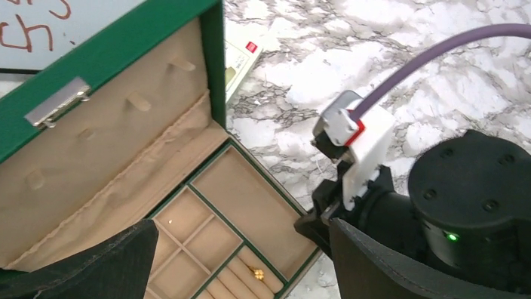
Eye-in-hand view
Want the box located at 62,166 closer to the image centre? Push it from which side, right or left?
(A) right
(B) left
=> (B) left
To get the box located at 62,166 more centred, should the arm rotate the camera a bit left?
(A) yes
(B) no
=> (A) yes
Moving sideways, through which edge could the whiteboard located at 11,34 leave the frame after the shorter trip: right or left?
(A) left
(B) right
=> (A) left
